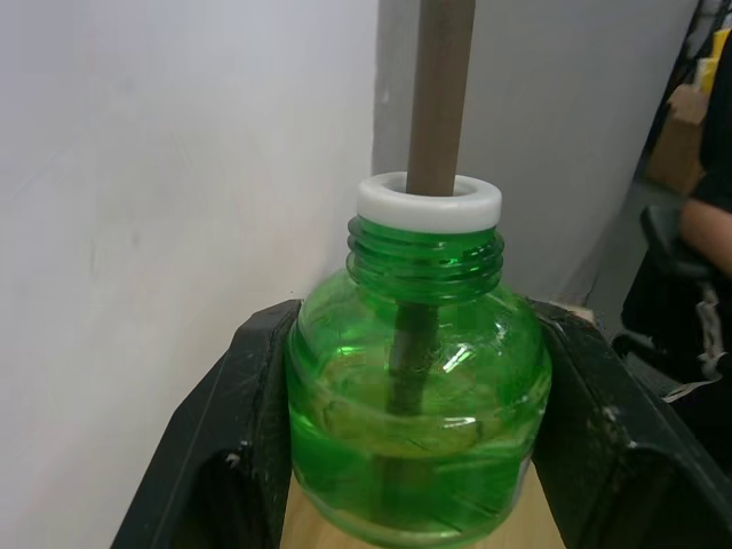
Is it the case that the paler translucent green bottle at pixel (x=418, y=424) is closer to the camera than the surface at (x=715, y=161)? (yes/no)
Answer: Yes
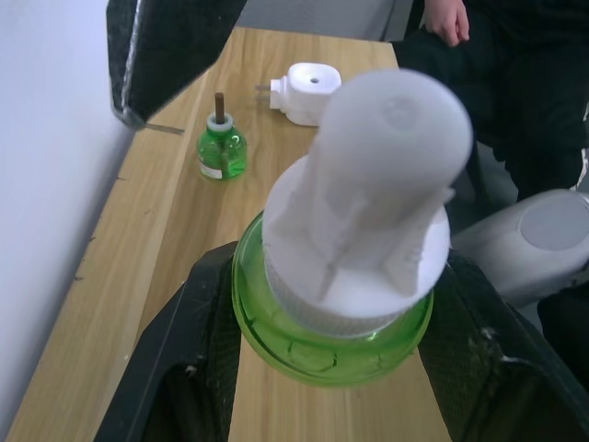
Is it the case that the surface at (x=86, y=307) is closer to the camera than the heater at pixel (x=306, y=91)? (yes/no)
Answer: Yes
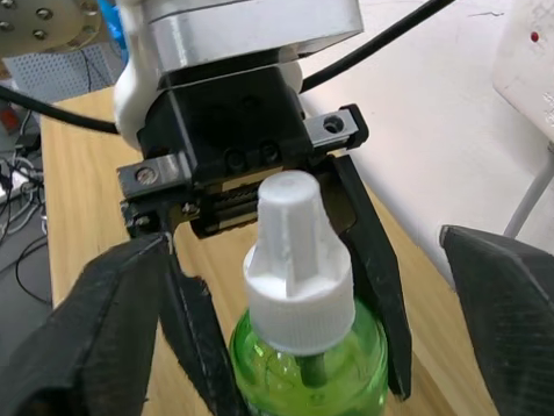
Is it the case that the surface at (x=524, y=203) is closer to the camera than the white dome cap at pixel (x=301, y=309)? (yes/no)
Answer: No
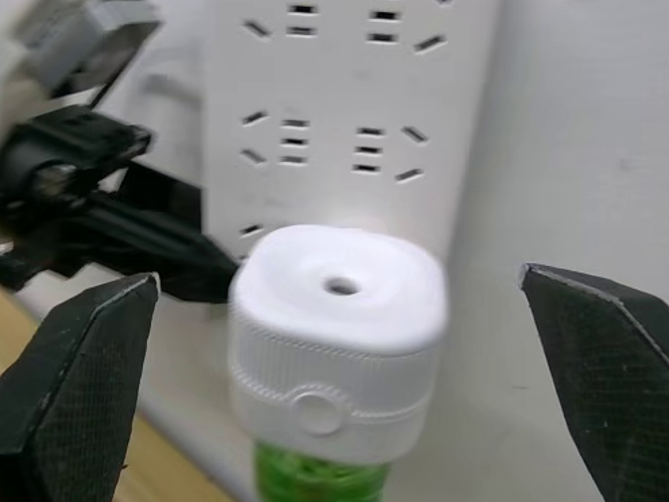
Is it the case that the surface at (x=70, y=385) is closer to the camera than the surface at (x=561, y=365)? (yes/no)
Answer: Yes
